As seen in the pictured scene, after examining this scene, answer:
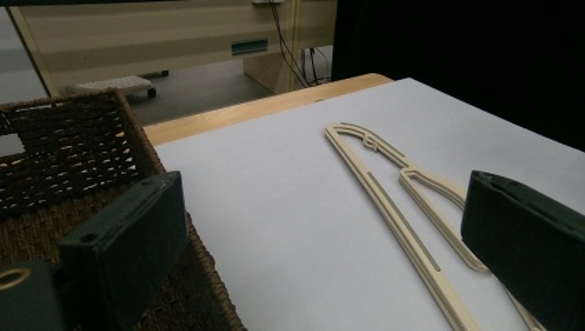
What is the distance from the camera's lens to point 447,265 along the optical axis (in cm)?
30.0

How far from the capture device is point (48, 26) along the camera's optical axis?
1.072 meters

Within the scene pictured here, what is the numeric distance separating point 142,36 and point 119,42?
0.095 m

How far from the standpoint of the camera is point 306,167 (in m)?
0.413

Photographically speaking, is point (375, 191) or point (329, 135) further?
point (329, 135)

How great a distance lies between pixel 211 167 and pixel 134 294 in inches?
13.40

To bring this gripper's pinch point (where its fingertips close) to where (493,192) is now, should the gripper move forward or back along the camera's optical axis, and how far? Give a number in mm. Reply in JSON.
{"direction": "back", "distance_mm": 33}

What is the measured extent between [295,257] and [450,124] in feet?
1.357

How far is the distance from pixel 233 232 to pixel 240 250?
0.024 metres

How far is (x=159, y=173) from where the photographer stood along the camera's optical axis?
201 millimetres

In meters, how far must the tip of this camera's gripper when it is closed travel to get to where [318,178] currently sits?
0.284

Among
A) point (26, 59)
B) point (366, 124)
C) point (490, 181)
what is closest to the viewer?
point (490, 181)

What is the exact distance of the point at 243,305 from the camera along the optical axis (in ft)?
0.829

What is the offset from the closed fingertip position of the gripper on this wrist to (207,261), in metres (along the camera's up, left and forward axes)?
(-0.042, 0.053, 0.038)

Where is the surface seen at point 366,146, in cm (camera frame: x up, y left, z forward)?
(2.8, -11.6, 46.2)

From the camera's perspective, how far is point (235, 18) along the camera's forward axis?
143.3cm

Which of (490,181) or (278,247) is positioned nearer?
(490,181)

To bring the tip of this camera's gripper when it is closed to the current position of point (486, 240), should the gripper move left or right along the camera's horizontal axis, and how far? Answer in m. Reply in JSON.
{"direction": "right", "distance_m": 0.044}

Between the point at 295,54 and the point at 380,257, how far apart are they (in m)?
1.608

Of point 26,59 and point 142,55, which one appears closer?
point 26,59

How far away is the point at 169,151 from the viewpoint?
0.421 meters

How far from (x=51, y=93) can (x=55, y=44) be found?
0.188 meters

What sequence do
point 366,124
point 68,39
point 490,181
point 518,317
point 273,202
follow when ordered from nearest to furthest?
point 490,181 < point 518,317 < point 273,202 < point 366,124 < point 68,39

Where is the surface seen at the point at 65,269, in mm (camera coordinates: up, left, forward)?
(-20, 43, 57)

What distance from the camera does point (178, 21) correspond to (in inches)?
51.26

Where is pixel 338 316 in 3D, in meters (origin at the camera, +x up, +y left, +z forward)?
(-0.129, -0.040, 0.252)

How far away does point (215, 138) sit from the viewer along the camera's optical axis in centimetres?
45.3
